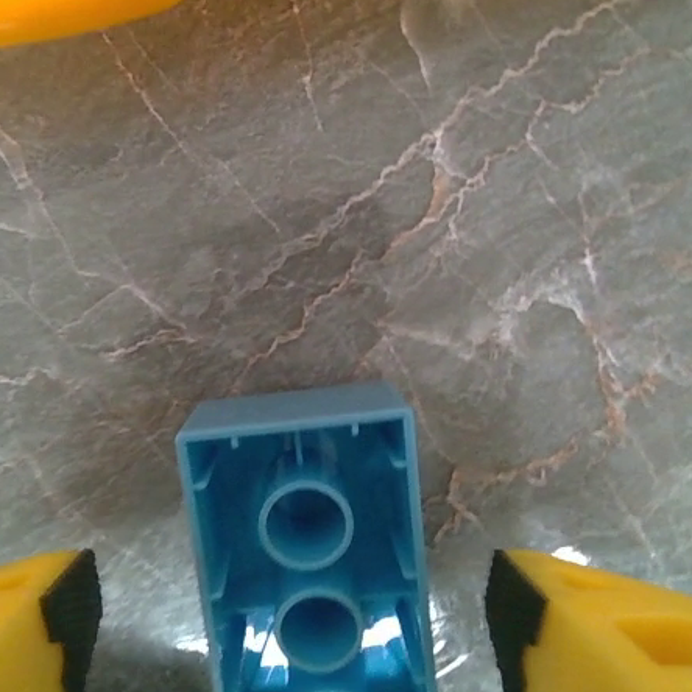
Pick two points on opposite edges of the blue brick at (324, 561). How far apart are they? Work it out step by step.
Physical size ≈ 3.1 cm
Opposite edges: (197, 573), (423, 553)
Apparent size = √((423 - 197)² + (573 - 553)²) = 227 px
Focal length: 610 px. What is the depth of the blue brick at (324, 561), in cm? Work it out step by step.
Depth = focal length × physical size / apparent size = 610 × 3.1 / 227 = 8.3 cm
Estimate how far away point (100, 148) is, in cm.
9.9
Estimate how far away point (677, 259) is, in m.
0.10
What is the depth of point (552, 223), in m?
0.10
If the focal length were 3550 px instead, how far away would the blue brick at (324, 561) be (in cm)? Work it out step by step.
Depth = focal length × physical size / apparent size = 3550 × 3.1 / 227 = 48.5 cm
